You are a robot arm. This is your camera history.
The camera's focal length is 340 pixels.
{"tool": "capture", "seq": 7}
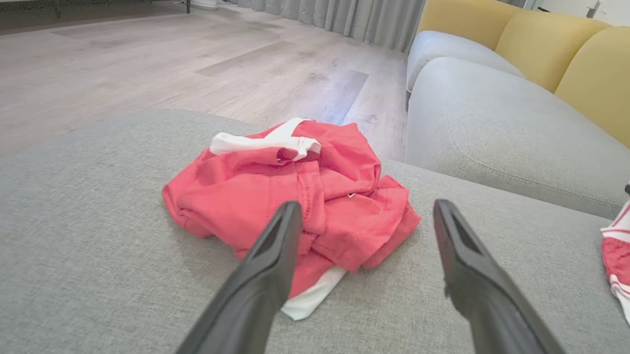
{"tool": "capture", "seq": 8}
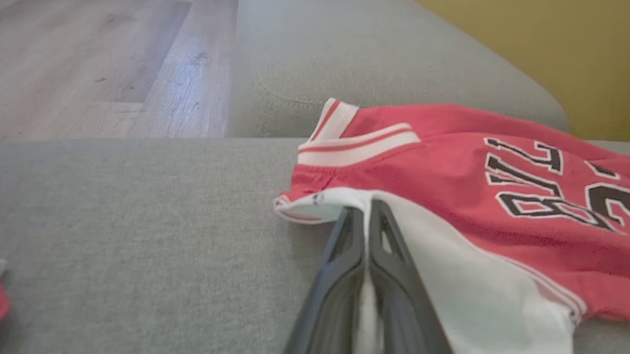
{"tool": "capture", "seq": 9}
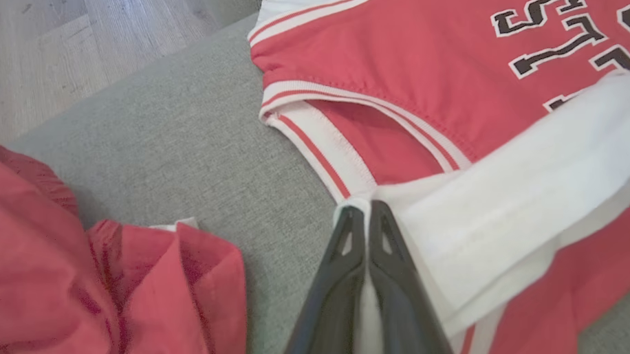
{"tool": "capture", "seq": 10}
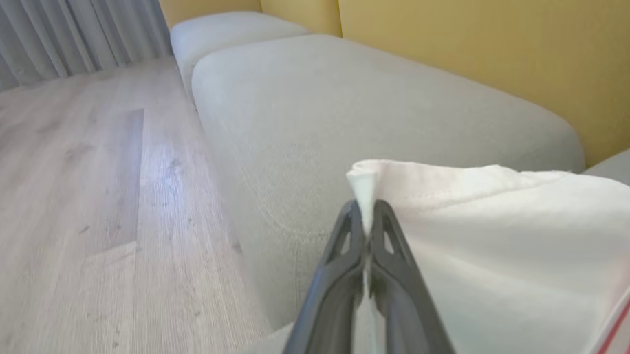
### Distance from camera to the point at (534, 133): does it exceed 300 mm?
yes

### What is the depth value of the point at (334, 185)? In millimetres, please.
Its depth is about 431 mm.

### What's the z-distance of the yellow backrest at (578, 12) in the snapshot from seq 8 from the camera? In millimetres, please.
Approximately 550 mm.

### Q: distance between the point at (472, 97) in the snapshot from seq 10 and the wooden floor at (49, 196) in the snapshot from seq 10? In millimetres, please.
Roughly 1386 mm in a straight line.

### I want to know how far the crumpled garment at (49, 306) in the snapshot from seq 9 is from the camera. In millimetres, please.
It's roughly 129 mm from the lens.

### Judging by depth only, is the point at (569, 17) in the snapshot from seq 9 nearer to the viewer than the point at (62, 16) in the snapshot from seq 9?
yes

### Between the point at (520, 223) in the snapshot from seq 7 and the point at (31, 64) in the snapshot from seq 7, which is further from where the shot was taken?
It would be the point at (31, 64) in the snapshot from seq 7.

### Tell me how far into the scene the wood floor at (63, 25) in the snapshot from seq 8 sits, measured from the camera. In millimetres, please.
Roughly 1453 mm.

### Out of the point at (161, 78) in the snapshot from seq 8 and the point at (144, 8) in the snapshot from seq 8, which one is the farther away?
That would be the point at (144, 8) in the snapshot from seq 8.

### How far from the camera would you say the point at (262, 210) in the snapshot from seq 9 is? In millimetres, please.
Maybe 168 mm.

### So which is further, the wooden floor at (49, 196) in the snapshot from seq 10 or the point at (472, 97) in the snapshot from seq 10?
The wooden floor at (49, 196) in the snapshot from seq 10, it's more distant.

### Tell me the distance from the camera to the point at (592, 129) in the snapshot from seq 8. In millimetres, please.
Maybe 532 mm.

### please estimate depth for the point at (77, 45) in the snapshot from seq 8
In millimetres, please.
The camera is 1305 mm from the point at (77, 45) in the snapshot from seq 8.

